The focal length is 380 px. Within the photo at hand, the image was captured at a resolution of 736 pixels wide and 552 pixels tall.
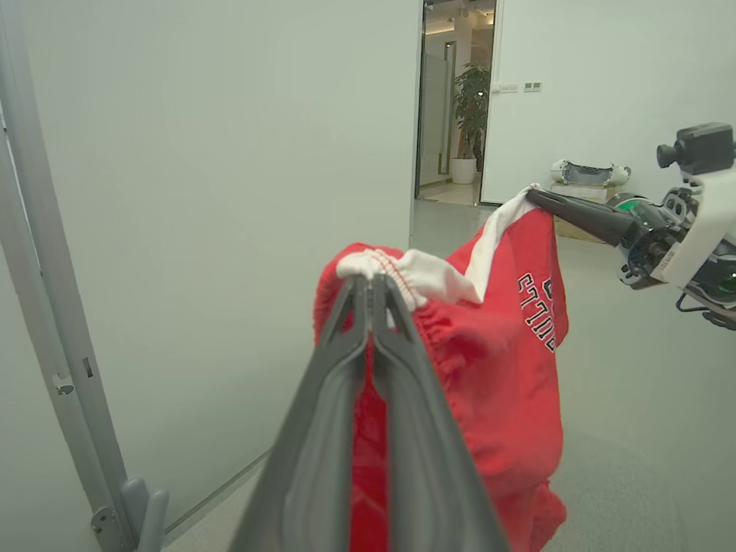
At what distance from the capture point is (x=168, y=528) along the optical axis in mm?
743

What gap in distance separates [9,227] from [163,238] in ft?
0.672

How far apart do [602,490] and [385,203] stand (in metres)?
0.848

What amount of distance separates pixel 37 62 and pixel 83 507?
666 millimetres

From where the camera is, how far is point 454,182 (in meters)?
4.894

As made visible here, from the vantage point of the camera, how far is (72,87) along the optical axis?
1.531 ft

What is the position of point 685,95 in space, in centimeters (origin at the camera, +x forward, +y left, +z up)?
(322.6, -279.4, 158.7)

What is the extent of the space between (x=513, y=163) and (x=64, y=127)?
14.419ft

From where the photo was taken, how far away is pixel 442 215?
14.147 ft

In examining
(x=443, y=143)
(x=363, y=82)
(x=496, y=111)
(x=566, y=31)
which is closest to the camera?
(x=363, y=82)

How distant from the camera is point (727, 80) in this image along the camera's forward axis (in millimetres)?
3042

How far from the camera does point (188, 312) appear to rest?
0.687 meters

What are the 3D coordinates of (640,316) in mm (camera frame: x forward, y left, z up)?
(2070, -1485, -218)

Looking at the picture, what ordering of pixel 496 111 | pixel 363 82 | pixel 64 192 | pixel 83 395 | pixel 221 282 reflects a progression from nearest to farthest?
pixel 64 192
pixel 83 395
pixel 221 282
pixel 363 82
pixel 496 111

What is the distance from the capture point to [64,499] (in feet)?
1.844

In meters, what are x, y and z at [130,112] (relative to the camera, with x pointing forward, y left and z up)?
(0.532, 0.352, 0.244)

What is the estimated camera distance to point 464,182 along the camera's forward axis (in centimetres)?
482.4

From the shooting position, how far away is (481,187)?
14.737ft

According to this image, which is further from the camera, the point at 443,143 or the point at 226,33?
the point at 443,143

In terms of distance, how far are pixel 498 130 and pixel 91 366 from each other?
4.471 metres

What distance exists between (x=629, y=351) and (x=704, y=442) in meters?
0.544

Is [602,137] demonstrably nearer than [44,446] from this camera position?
No

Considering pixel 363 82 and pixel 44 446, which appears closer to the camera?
pixel 44 446
